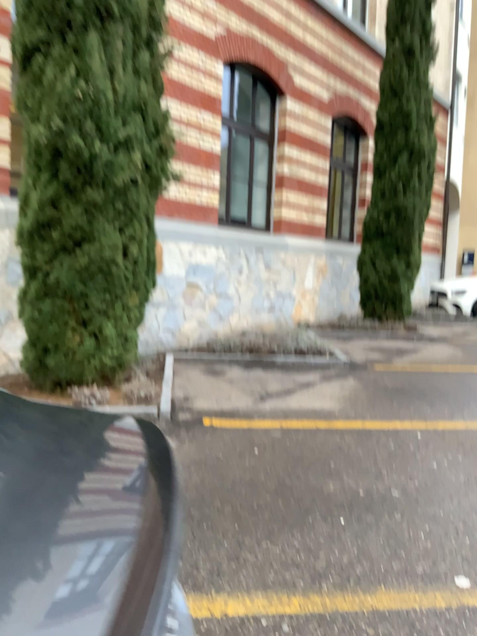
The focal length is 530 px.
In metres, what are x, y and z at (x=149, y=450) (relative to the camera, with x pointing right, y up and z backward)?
(-0.17, -0.26, -1.01)

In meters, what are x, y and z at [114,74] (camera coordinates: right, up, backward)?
(-0.98, 1.88, -4.23)

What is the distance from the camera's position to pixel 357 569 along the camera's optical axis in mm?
2361

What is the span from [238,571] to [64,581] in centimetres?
187

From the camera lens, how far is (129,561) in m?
0.65

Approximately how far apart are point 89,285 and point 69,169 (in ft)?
3.08

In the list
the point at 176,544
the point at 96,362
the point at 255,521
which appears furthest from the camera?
the point at 96,362

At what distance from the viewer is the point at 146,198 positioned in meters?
4.62

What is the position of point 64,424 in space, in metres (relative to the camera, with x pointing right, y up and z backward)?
(-0.36, -0.23, -1.10)

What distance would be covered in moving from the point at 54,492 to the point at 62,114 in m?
3.93

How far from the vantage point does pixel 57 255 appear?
4.39 m

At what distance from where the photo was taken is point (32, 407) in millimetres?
1174

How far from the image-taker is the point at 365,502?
298cm

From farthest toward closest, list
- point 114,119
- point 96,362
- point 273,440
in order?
point 96,362
point 114,119
point 273,440

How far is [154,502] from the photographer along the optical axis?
2.70ft

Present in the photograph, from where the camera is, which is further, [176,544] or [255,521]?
[255,521]

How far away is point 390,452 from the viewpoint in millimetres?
3729

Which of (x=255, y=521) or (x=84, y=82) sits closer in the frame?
(x=255, y=521)

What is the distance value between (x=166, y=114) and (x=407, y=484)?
3.55m

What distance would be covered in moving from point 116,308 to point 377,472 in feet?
8.21

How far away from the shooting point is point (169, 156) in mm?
4840

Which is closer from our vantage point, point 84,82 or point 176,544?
point 176,544

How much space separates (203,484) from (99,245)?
2.17 m
